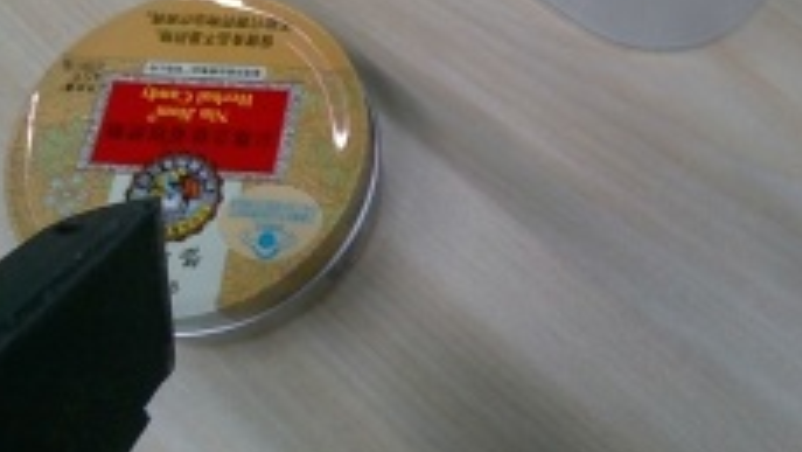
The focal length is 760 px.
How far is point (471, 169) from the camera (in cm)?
16.7
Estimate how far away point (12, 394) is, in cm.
6.0
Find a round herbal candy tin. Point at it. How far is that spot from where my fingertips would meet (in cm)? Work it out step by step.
Where the fingertips would meet: at (517, 212), depth ~ 11.2 cm
Round herbal candy tin: at (197, 110), depth ~ 14.8 cm
Forward = object depth - fingertip depth = 14.8 - 11.2 = 3.6 cm
Right of the fingertips ~ -5.9 cm
Down from the fingertips ~ -1.8 cm
Distance = sqrt(forward**2 + right**2 + down**2) = sqrt(3.6**2 + (-5.9)**2 + (-1.8)**2) = 7.1 cm
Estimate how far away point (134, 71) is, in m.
0.15
